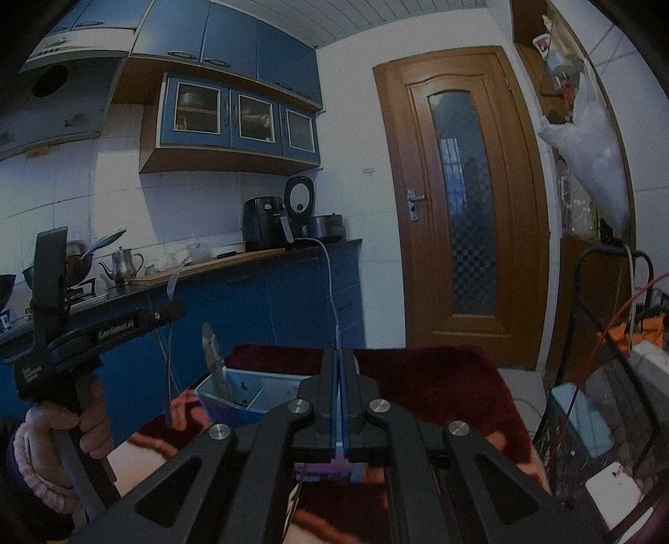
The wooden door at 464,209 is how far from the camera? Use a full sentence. From the lens, the wooden door at 464,209 is about 118.6 cm away.
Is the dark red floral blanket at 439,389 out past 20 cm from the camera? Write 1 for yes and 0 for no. 1
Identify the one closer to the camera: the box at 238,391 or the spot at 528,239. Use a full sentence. Out of the box at 238,391 and the spot at 528,239, closest to the camera is the box at 238,391.
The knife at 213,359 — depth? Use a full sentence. The estimated depth of the knife at 213,359 from the camera is 28.9 cm.
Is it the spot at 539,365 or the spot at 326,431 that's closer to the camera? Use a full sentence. Measured from the camera, the closer of the spot at 539,365 and the spot at 326,431 is the spot at 326,431.
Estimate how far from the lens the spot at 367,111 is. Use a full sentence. The spot at 367,111 is at a depth of 130.7 cm.
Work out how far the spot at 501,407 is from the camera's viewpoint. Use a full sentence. The z-distance from the camera to the spot at 501,407 is 28.1 cm.
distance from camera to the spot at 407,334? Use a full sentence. The camera sees the spot at 407,334 at a depth of 155.3 cm.
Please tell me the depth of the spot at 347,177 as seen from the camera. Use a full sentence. The distance from the camera to the spot at 347,177 is 152.0 cm.
